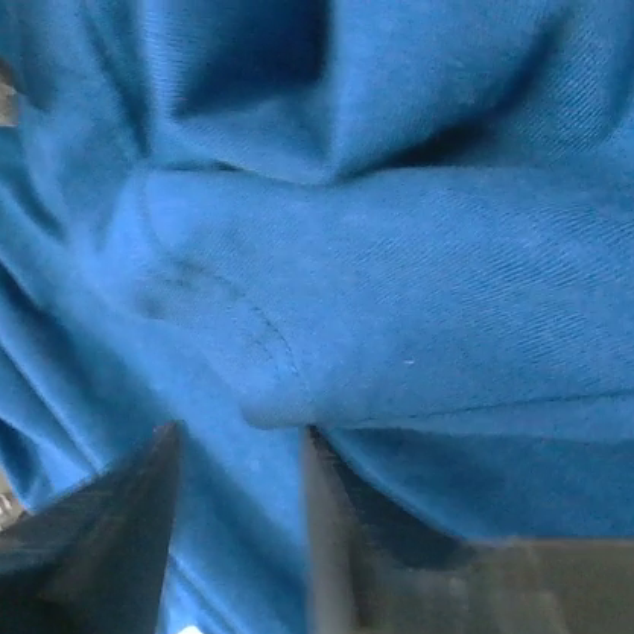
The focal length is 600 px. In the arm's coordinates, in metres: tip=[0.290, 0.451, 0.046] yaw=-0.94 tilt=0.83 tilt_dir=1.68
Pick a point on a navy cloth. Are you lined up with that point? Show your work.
Navy cloth: at (426, 228)
Spot straight below the gripper: (260, 423)
Offset right in the picture: about 0.043 m
Offset up in the picture: about 0.061 m
Picture right, in the arm's axes = (cos(yaw), sin(yaw)) = (cos(-0.94), sin(-0.94)) = (0.590, -0.808)
Picture up, in the arm's axes = (-sin(yaw), cos(yaw)) = (0.808, 0.590)
Move = offset right * picture right + offset up * picture up = 0.043 * (0.590, -0.808) + 0.061 * (0.808, 0.590) = (0.075, 0.001) m
New position = tip + move = (0.290, 0.451) + (0.075, 0.001) = (0.365, 0.452) m
Length of the move = sqrt(0.075^2 + 0.001^2) = 0.075 m
Lined up (within 0.02 m)? 0.075 >= 0.02, so no
